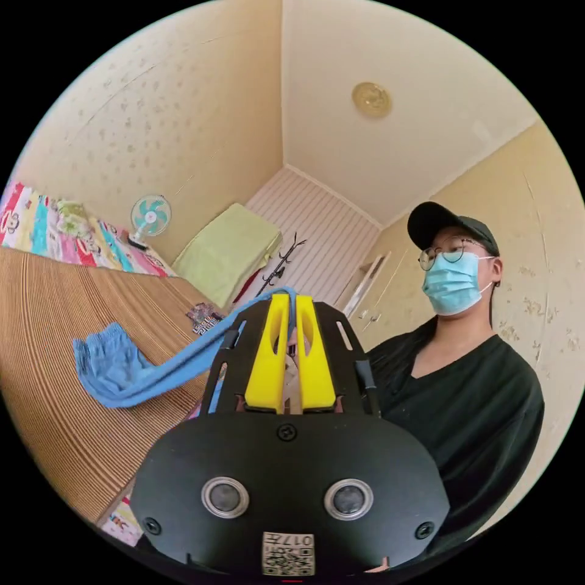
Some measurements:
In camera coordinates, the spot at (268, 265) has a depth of 2.58 m.
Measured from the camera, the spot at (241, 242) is 2.16 m away.
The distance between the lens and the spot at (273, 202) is 2.59 m.
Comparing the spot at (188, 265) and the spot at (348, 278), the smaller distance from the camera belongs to the spot at (188, 265).
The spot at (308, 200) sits 2.66 m from the camera.
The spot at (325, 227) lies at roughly 2.70 m from the camera.
